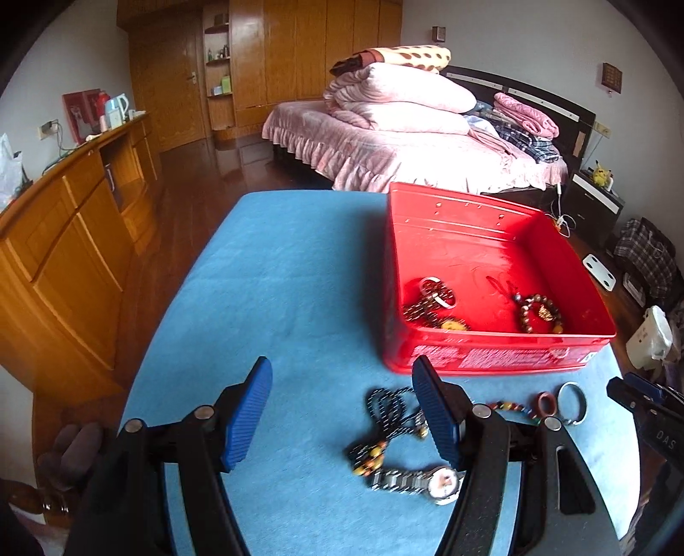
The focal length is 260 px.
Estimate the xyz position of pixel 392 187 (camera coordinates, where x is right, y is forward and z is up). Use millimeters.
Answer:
(64, 311, 132)

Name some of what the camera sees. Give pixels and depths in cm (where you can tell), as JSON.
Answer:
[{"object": "bed", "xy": [406, 158], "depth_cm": 81.5}, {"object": "silver bangle", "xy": [572, 402]}, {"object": "orange ring", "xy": [546, 402]}, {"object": "brown bead bracelet", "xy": [543, 309]}, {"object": "watch", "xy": [421, 481], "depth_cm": 14.3}, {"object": "black bead necklace", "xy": [387, 406]}]

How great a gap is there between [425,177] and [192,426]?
101.5 centimetres

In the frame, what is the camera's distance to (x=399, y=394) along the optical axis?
0.20 m

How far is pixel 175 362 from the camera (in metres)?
0.20

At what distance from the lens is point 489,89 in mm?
1759

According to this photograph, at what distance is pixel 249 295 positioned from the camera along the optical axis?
0.26 m

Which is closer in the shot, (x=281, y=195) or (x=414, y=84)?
(x=281, y=195)

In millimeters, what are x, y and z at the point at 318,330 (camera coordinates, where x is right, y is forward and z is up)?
(-22, 238, -36)

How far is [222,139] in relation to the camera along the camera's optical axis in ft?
8.58

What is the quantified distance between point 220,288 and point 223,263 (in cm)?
4.2

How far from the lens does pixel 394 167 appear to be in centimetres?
82.7

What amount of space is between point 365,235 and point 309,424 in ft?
0.79

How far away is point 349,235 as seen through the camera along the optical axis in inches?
13.26

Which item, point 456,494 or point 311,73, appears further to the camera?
point 311,73

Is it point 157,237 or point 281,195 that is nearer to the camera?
point 281,195

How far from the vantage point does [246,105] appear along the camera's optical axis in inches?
93.32

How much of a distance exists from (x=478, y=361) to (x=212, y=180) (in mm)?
2211
